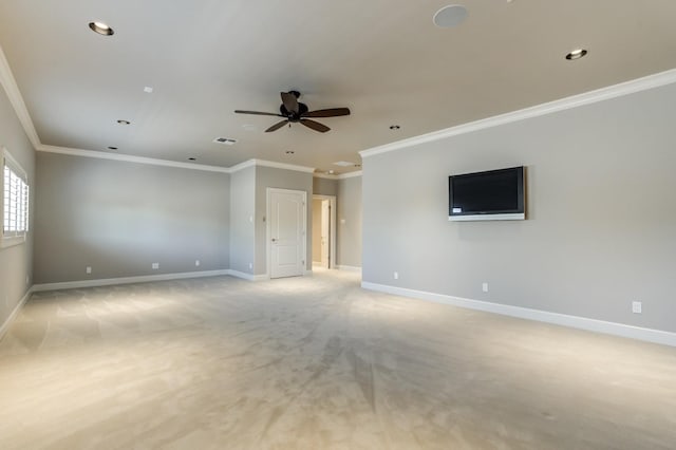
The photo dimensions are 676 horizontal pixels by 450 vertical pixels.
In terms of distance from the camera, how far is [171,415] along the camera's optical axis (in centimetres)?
220

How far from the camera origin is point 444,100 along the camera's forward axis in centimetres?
424

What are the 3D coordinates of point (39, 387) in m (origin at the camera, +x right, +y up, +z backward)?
(-2.33, -1.26, -2.60)

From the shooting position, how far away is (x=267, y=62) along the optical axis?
329cm

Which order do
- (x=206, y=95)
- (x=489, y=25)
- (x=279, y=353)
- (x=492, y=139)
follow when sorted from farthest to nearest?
1. (x=492, y=139)
2. (x=206, y=95)
3. (x=279, y=353)
4. (x=489, y=25)

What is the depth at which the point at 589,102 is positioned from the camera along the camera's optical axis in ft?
13.3

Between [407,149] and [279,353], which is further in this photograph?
[407,149]

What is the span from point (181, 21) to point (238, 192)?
609 centimetres

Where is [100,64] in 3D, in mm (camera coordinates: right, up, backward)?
(-2383, 1608, -3352)

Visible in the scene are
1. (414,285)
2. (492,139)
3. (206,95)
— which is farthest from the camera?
(414,285)

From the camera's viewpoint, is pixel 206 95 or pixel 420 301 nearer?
pixel 206 95

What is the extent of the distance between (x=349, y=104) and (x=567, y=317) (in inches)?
153

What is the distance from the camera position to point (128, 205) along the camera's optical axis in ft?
24.4

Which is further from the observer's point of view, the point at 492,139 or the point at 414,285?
the point at 414,285

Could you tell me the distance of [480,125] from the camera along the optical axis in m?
5.04

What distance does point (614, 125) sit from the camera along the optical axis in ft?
12.8

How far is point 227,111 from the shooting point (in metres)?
4.62

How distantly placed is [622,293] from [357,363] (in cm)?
321

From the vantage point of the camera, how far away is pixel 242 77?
361cm

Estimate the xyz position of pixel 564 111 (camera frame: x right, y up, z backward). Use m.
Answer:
(2.89, 1.45, -4.25)

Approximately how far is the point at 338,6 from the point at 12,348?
4.53 m

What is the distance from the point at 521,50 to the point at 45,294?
8216 millimetres

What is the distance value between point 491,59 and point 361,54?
1.27m
